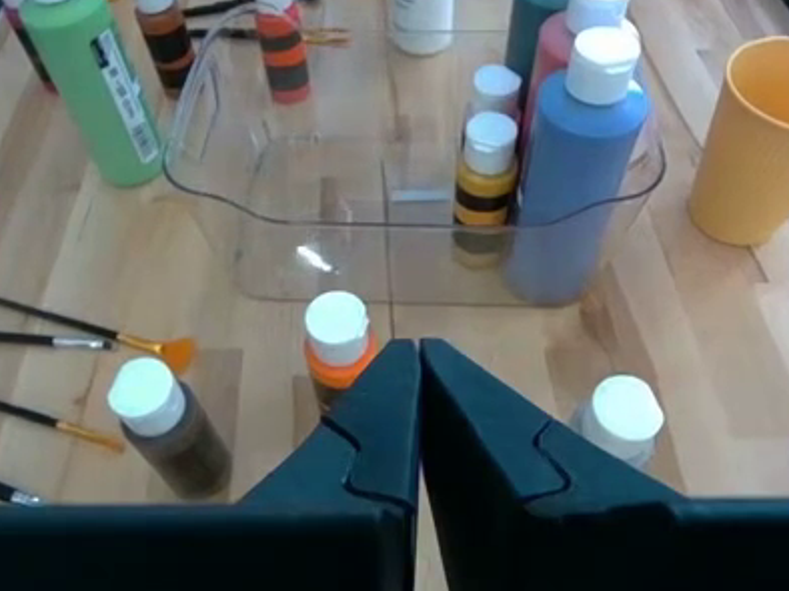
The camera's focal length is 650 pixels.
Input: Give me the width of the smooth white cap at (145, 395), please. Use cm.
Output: approx. 3.1 centimetres
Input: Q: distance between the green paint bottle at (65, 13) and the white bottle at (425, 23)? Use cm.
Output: approx. 27.3 centimetres
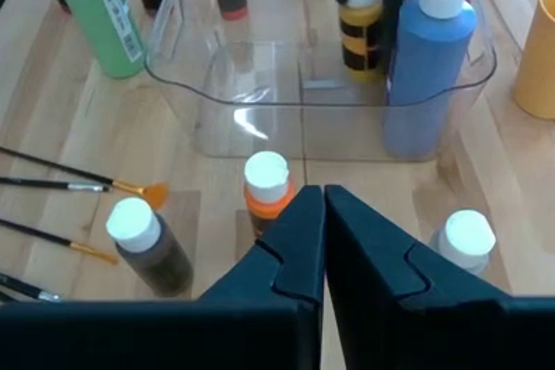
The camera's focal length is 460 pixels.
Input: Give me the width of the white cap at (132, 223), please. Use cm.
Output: approx. 3.2 centimetres
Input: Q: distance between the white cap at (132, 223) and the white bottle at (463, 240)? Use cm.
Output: approx. 18.6 centimetres
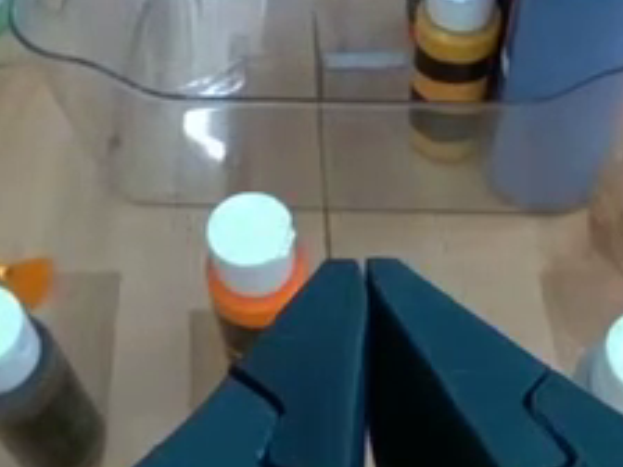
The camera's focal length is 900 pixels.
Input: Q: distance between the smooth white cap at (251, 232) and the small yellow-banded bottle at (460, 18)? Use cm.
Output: approx. 12.8 centimetres
